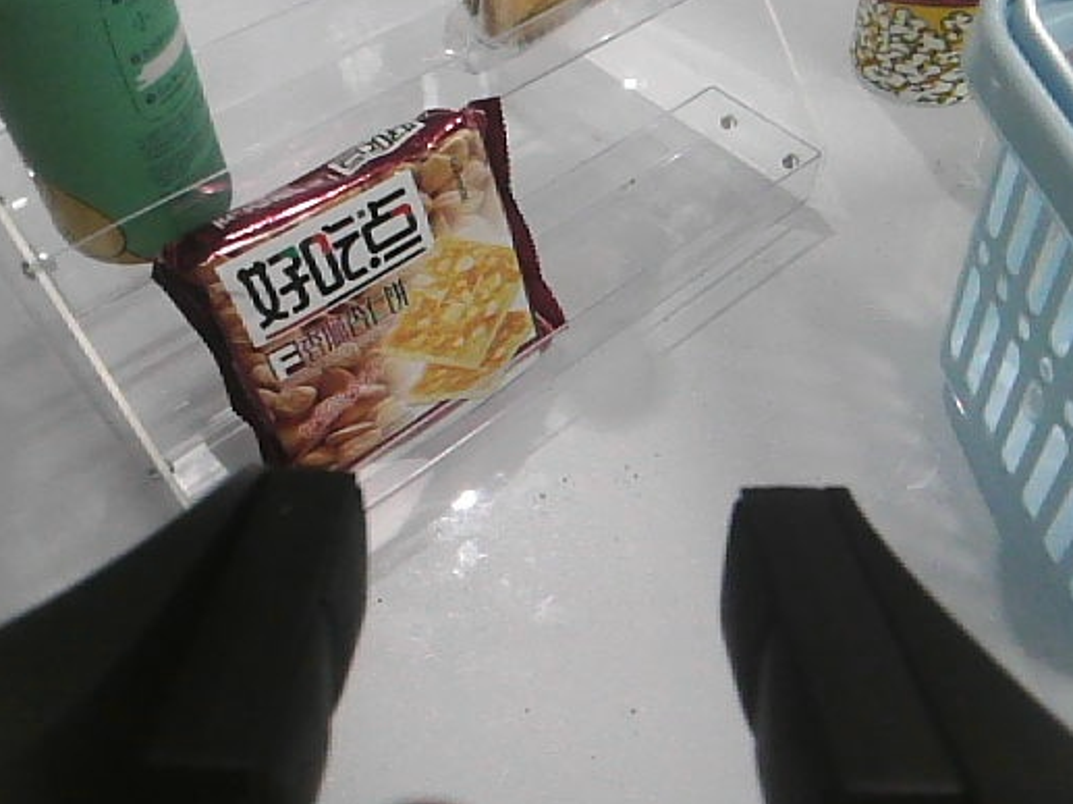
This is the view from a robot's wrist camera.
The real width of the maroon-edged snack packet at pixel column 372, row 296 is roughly 0.135 m.
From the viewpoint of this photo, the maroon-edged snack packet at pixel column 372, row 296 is 0.383 m away.
